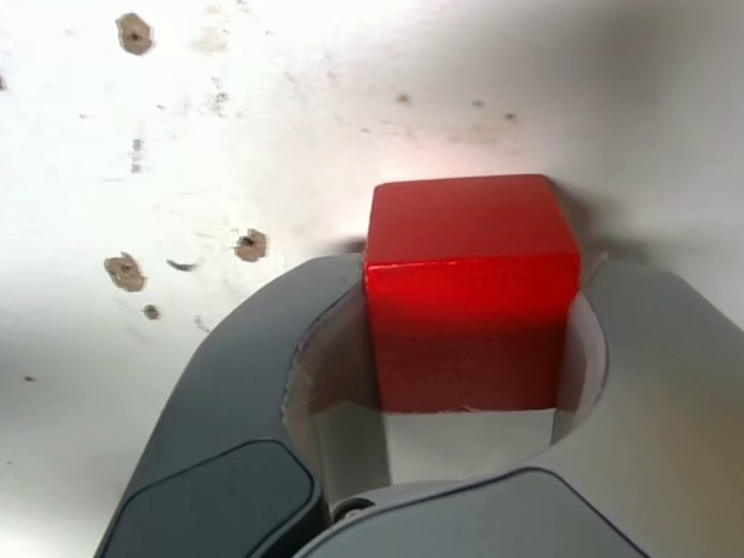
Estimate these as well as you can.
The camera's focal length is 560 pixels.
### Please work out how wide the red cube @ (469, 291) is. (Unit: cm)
3.8 cm.

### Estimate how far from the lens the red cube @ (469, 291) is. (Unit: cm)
10.2 cm.

